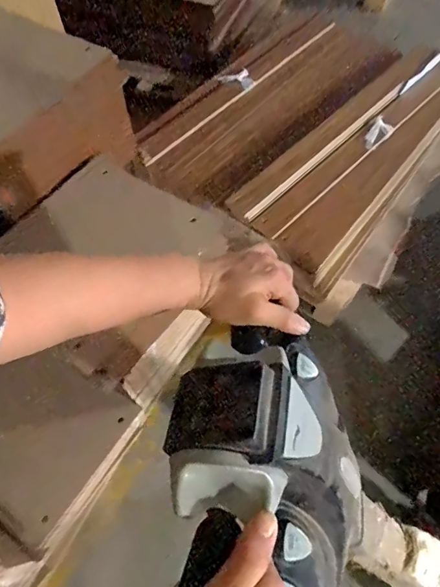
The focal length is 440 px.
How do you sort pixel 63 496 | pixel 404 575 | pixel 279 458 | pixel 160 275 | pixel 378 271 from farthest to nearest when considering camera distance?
pixel 378 271
pixel 63 496
pixel 404 575
pixel 160 275
pixel 279 458

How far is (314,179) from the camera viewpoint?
140.0cm

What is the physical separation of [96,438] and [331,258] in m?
0.847

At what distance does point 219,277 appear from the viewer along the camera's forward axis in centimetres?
39.2

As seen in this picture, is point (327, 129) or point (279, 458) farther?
point (327, 129)

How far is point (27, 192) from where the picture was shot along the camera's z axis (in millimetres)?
993

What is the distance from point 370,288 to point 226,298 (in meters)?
1.210

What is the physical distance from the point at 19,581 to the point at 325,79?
5.966 ft

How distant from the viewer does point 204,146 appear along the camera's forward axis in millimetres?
1531

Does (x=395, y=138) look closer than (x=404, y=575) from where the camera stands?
No

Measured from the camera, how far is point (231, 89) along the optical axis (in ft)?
5.456

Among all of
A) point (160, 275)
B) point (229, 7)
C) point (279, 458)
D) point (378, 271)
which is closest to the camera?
point (279, 458)

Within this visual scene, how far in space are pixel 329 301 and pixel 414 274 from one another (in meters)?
0.311

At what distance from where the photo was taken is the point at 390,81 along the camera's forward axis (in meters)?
1.579

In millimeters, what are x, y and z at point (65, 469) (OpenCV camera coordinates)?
(-353, 402, 1014)

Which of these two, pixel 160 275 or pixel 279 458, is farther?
pixel 160 275

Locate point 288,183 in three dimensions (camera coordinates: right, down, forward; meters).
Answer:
(0.213, -0.339, 1.367)

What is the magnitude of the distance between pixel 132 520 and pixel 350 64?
184.6cm

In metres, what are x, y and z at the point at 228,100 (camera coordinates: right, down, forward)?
(0.033, -0.722, 1.657)

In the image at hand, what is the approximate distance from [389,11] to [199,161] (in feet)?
5.421

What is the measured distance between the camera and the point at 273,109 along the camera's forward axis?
1.619m

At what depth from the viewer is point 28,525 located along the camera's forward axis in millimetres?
966

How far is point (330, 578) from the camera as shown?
36.8cm
